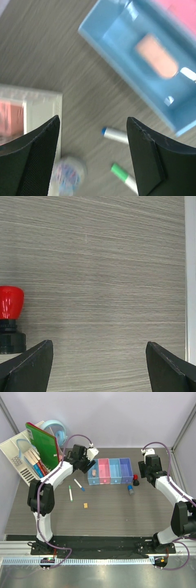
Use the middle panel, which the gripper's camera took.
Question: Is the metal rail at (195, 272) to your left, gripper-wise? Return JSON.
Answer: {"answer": false}

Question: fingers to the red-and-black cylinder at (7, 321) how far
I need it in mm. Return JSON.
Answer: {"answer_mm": 134}

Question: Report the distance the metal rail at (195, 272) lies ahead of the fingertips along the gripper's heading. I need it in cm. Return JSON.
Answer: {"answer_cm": 23.3}

